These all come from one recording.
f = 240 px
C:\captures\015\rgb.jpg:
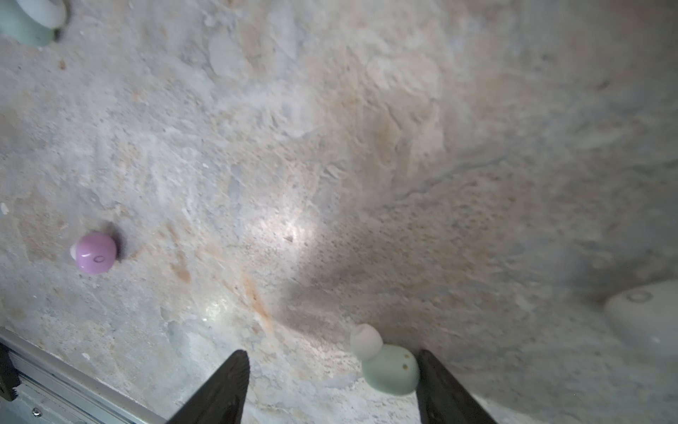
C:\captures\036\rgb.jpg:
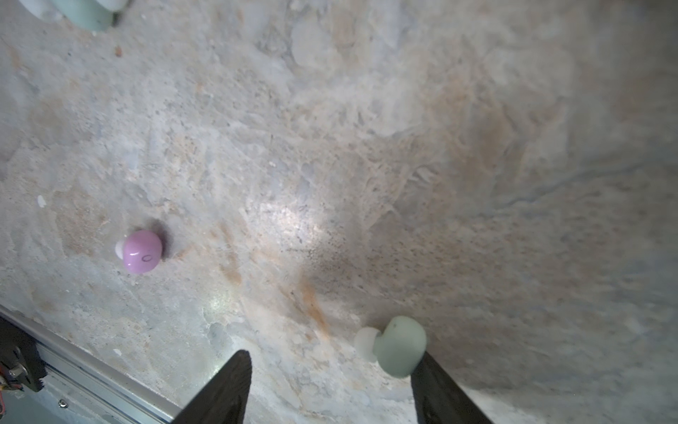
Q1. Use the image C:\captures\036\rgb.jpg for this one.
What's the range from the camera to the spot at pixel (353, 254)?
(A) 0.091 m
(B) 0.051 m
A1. (A) 0.091 m

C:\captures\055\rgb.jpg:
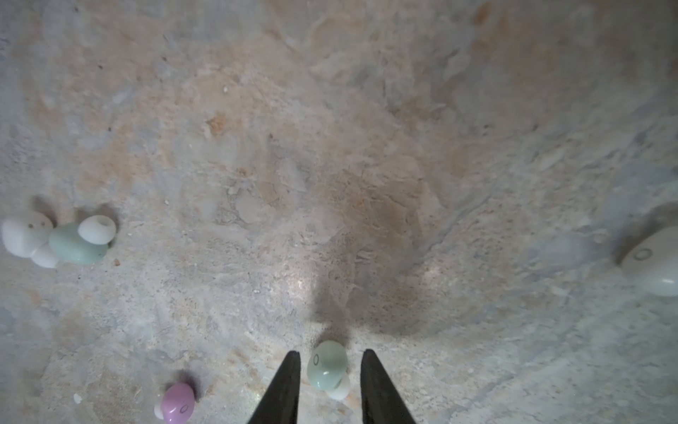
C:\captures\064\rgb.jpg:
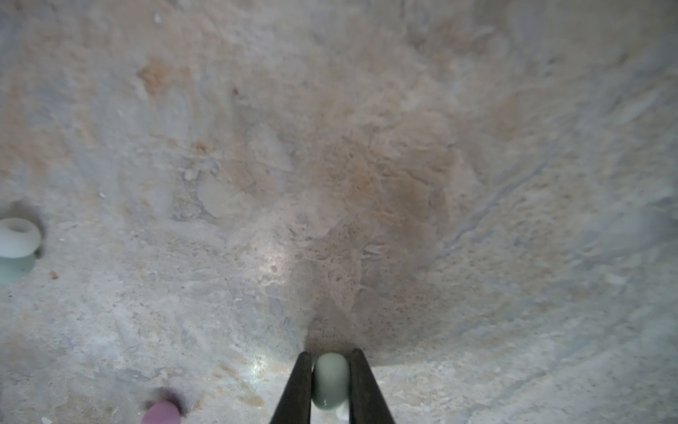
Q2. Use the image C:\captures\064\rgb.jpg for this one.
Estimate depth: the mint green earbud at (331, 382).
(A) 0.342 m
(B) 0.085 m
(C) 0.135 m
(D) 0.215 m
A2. (B) 0.085 m

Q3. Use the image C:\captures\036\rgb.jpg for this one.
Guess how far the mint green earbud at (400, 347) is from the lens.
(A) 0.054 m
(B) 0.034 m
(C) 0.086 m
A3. (C) 0.086 m

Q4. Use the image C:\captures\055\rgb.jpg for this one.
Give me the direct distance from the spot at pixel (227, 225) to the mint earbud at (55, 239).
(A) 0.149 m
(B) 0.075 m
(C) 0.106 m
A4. (B) 0.075 m

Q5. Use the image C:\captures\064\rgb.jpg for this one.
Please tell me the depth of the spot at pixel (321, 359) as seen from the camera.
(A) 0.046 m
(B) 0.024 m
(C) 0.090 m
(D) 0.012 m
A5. (C) 0.090 m

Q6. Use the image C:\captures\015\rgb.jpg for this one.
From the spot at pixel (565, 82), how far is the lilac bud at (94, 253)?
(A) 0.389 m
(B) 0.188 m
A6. (B) 0.188 m

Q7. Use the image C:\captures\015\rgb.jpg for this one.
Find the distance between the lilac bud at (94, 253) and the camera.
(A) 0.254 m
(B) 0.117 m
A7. (B) 0.117 m

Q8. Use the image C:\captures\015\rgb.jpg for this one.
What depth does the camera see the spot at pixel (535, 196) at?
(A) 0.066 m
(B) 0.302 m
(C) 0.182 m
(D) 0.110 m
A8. (A) 0.066 m

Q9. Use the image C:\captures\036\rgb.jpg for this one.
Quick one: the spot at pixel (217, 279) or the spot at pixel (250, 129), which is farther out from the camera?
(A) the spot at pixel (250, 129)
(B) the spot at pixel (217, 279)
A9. (B) the spot at pixel (217, 279)

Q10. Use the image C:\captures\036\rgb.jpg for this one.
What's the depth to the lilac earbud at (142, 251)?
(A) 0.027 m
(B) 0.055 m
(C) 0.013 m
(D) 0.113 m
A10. (D) 0.113 m

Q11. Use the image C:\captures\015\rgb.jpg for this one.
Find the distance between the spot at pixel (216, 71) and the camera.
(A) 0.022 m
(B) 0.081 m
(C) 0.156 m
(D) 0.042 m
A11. (B) 0.081 m

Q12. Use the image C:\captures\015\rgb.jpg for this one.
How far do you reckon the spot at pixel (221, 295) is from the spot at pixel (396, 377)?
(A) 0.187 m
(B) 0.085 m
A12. (B) 0.085 m

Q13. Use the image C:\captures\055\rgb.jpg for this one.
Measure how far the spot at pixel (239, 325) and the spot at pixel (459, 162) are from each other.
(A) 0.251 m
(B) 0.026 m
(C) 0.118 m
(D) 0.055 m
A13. (C) 0.118 m

